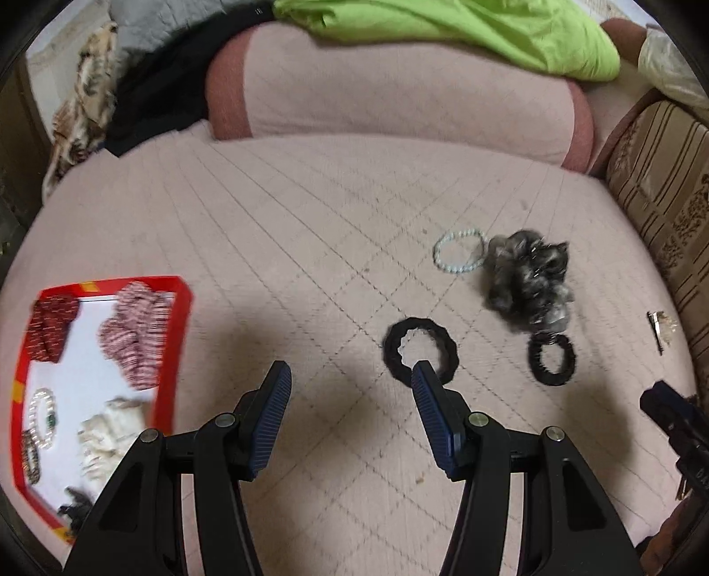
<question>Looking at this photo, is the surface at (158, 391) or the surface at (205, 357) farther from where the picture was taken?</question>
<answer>The surface at (205, 357).</answer>
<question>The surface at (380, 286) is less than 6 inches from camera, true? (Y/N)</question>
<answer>N.</answer>
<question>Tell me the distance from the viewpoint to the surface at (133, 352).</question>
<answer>5.9 inches.</answer>
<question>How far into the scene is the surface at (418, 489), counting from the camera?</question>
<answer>5.7 inches.</answer>
